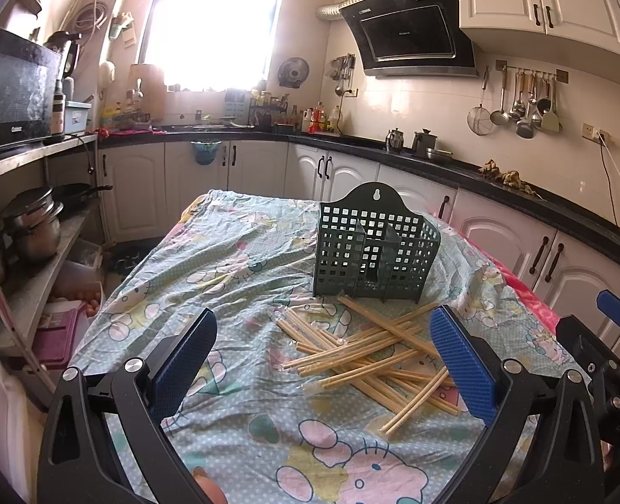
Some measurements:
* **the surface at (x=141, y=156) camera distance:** 1190 mm.
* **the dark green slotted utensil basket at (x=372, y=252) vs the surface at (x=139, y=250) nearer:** The dark green slotted utensil basket at (x=372, y=252).
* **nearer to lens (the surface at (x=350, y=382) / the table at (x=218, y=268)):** The surface at (x=350, y=382).
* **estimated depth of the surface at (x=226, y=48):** 1590 mm.
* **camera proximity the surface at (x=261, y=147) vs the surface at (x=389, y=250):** The surface at (x=389, y=250).
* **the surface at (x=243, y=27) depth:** 1560 mm.
